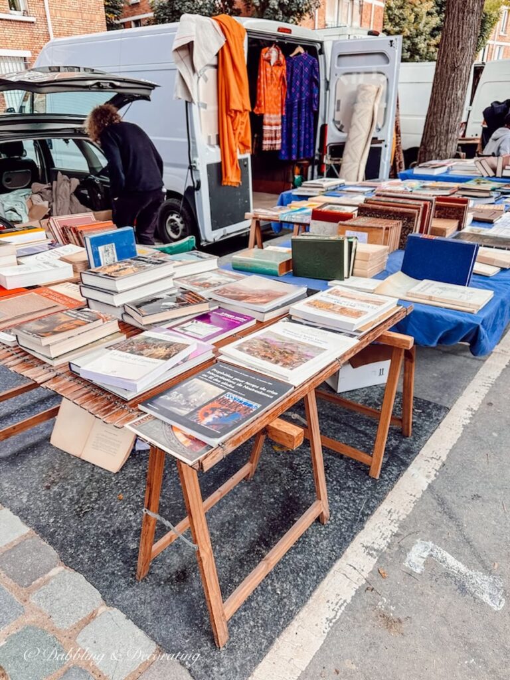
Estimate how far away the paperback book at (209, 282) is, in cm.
222.1
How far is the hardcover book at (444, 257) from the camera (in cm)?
233.2
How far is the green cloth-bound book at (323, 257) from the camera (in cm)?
236.1
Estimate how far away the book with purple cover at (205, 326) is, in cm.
177.1
